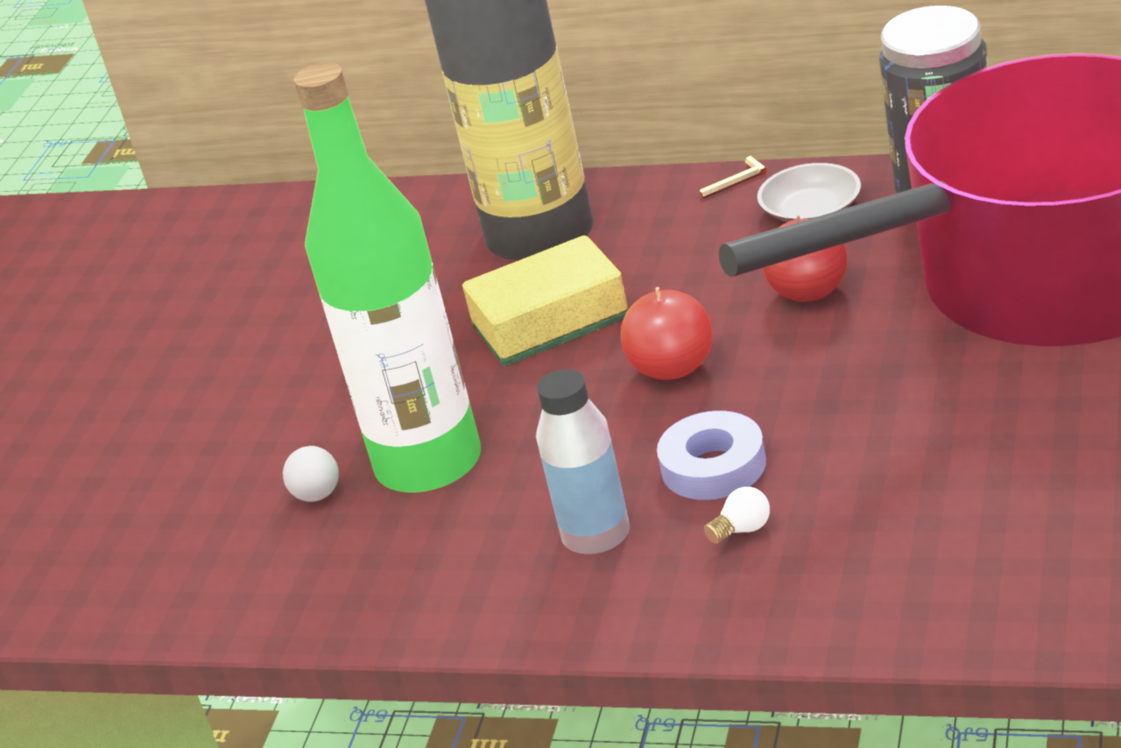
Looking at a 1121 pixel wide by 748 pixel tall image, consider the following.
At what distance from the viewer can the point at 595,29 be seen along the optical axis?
203.8 cm

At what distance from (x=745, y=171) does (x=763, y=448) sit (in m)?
0.366

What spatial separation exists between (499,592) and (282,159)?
0.940 metres

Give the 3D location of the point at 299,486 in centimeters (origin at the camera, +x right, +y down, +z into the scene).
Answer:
(-17.6, 7.6, 146.9)

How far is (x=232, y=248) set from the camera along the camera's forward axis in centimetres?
179.2

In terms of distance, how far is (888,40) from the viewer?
157.8 centimetres

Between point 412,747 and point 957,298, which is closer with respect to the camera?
point 957,298

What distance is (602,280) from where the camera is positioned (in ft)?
5.165

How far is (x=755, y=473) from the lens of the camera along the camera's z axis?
1415 mm

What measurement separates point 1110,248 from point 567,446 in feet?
1.266

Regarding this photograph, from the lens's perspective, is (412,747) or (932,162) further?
(412,747)

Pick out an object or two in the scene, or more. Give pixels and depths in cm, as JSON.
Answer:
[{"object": "bulb", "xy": [739, 514], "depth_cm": 136.1}]

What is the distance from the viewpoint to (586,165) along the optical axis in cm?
213.3

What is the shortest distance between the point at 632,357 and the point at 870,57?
60.5 centimetres

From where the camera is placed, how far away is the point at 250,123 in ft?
7.198

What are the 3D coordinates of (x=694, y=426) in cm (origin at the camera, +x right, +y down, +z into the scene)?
(8.9, 3.5, 144.7)

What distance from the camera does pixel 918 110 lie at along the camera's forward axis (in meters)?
1.533
